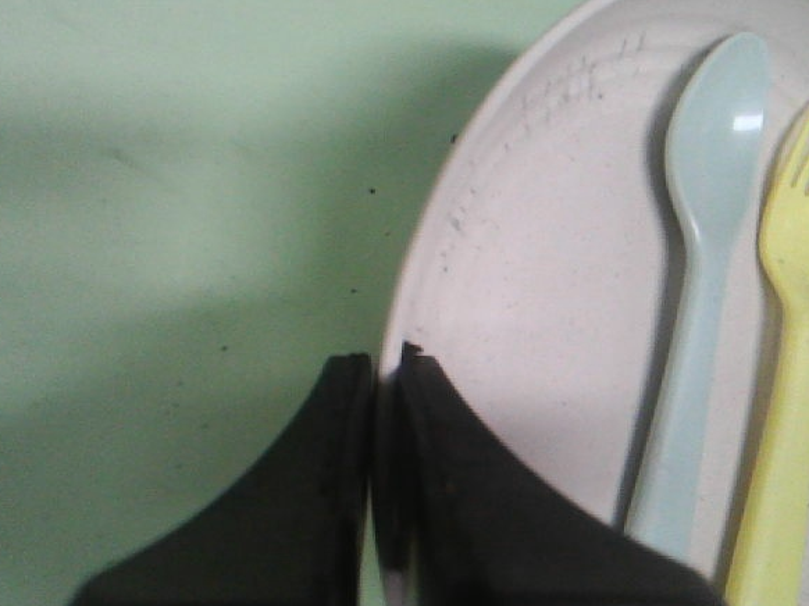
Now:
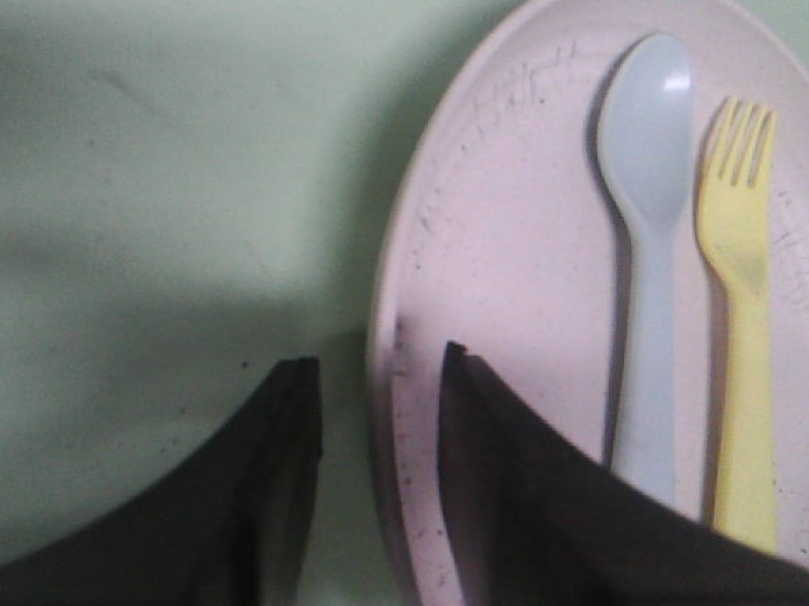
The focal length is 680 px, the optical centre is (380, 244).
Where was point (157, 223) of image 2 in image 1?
[156, 253]
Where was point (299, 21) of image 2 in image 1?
[250, 96]
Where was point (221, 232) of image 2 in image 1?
[204, 256]
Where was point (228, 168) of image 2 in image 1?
[205, 209]
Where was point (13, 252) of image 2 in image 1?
[55, 281]
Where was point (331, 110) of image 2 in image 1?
[281, 159]
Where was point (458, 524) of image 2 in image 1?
on the gripper
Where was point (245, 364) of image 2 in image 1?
[229, 352]
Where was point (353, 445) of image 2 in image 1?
hidden
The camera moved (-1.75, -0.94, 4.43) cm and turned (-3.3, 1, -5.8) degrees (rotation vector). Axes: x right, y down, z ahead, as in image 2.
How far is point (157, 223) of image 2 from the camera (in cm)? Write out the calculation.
Match in image 1: (156, 253)
Lens distortion: small
Corrected for the turn = (156, 253) rotated by (3.3, -1, 5.8) degrees = (145, 190)
Shift in y = 190 - 223 = -33 px
Pixels from centre = 190 - 244 = -54 px
Depth = (focal length * move down - pixels from centre * move ahead) / shift = (680 * (-0.94) - (-54) * 4.43) / (-33) = (-639.2 - (-239.22)) / (-33) = -399.98 / (-33) = 12.1 cm
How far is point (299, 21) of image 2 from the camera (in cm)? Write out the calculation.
Match in image 1: (250, 96)
Lens distortion: small
Corrected for the turn = (250, 96) rotated by (3.3, -1, 5.8) degrees = (254, 41)
Shift in x = 254 - 299 = -45 px
Pixels from centre = 254 - 380 = -126 px
Depth = (focal length * move right - pixels from centre * move ahead) / shift = (680 * (-1.75) - (-126) * 4.43) / (-45) = (-1190 - (-558.18)) / (-45) = -631.82 / (-45) = 14.0 cm
